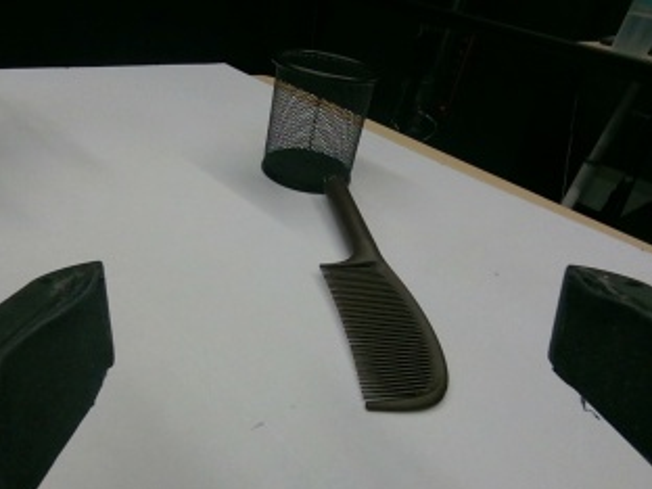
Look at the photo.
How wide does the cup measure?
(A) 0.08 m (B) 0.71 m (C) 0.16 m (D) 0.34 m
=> A
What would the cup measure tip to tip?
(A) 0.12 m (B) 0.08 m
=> A
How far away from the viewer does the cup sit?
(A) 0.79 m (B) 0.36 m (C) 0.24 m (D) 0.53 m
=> B
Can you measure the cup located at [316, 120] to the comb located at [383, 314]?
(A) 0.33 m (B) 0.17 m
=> B
